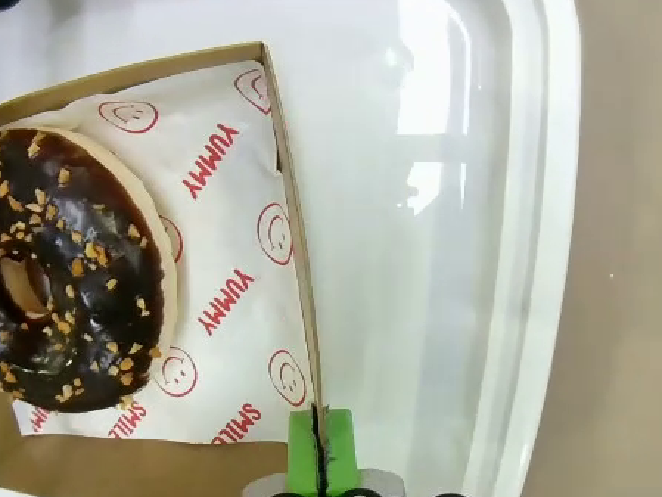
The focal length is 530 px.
**depth of the white tray @ column 456, row 216
Measure in cm.**
approx. 15.3 centimeters

**Which sits closer to the camera, the open cardboard tray @ column 103, row 465 or the chocolate donut @ column 50, row 267, in this frame?**
the chocolate donut

**Could you estimate how far the surface at column 289, row 291 is from the camera (cm)?**
approx. 16.3 centimeters

**Kindly provide the distance between the open cardboard tray @ column 103, row 465 and the white tray @ column 456, row 216. Measure in cm.**
approx. 14.6 centimeters

**Checking: how far is the chocolate donut @ column 50, row 267 from the surface at column 532, row 211 (cm)?**
approx. 13.1 centimeters

**How far from the surface at column 625, row 261 is the surface at column 636, row 205 (cm)?**
approx. 1.9 centimeters

**Which is the more faraway one, the surface at column 532, row 211 or the surface at column 636, row 205?**
the surface at column 636, row 205

